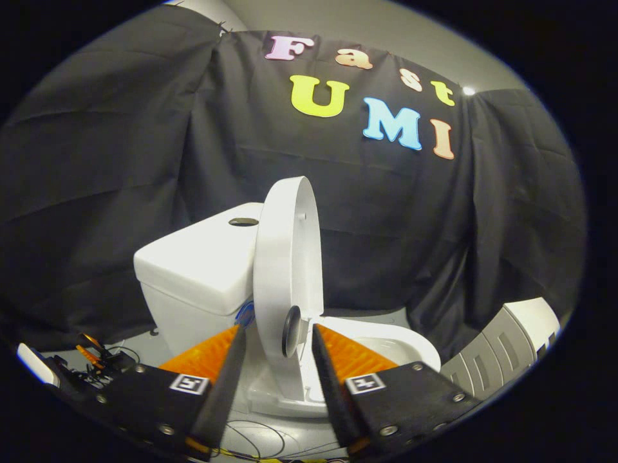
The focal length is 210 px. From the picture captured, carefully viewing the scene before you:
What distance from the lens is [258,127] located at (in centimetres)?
91.0

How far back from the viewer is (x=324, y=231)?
1.04 m

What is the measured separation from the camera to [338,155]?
98.1 cm

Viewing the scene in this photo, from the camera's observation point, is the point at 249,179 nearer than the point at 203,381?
No

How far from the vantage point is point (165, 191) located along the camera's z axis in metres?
0.78

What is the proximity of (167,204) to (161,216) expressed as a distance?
72 millimetres

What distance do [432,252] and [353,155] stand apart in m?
0.80

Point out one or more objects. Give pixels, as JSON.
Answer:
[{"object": "round flush button", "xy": [243, 222]}, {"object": "dark round bumper", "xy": [290, 330]}, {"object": "lid", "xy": [287, 257]}]

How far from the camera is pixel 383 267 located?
1.12m

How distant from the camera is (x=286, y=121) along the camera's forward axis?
0.93 meters

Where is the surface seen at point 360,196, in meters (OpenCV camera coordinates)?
(0.259, -0.201, 1.025)

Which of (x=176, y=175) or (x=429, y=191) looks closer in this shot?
(x=176, y=175)

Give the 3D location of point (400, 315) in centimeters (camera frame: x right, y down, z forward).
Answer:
(58.3, 57.9, 112.1)

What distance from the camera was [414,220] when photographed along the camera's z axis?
1.08 m

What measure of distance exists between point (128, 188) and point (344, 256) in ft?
3.53

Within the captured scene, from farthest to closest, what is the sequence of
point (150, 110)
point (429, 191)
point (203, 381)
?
point (429, 191) > point (150, 110) > point (203, 381)

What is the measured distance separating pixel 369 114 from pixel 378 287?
1.12m

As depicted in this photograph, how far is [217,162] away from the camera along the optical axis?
35.55 inches
